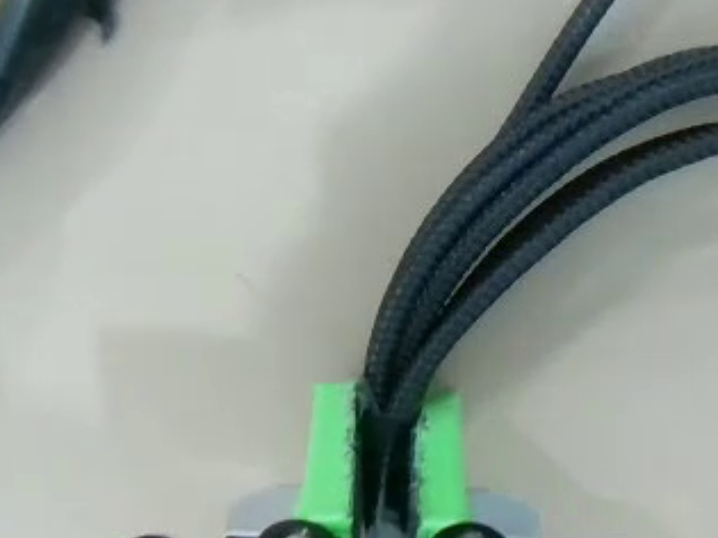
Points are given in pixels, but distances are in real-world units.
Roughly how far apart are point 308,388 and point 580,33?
0.082 m

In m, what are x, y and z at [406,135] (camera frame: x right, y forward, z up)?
(0.008, 0.141, 0.023)

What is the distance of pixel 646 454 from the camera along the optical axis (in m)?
0.159

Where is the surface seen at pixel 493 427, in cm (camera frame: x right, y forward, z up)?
(2.6, 15.9, -3.1)

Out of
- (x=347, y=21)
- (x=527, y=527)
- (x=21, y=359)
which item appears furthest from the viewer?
(x=21, y=359)

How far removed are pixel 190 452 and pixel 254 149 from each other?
64mm

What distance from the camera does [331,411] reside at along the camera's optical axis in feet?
0.452

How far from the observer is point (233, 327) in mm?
155

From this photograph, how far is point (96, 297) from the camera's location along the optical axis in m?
0.155

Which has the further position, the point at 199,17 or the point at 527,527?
the point at 199,17

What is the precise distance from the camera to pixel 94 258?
0.153 m

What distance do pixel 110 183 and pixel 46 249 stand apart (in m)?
0.020

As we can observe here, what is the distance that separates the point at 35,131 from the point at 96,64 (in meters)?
0.018

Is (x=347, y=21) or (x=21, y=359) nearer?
(x=347, y=21)

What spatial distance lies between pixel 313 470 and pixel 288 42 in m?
0.070

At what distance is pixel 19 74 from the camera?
12.6 centimetres

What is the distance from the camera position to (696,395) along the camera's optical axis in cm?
15.4

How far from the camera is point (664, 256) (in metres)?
0.145

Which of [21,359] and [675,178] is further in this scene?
[21,359]

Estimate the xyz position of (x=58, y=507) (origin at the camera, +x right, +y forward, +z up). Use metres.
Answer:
(-0.069, 0.174, -0.053)

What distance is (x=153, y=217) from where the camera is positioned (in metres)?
0.149

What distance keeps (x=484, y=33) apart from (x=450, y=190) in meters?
0.027

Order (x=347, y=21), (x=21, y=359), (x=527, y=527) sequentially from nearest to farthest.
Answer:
1. (x=527, y=527)
2. (x=347, y=21)
3. (x=21, y=359)
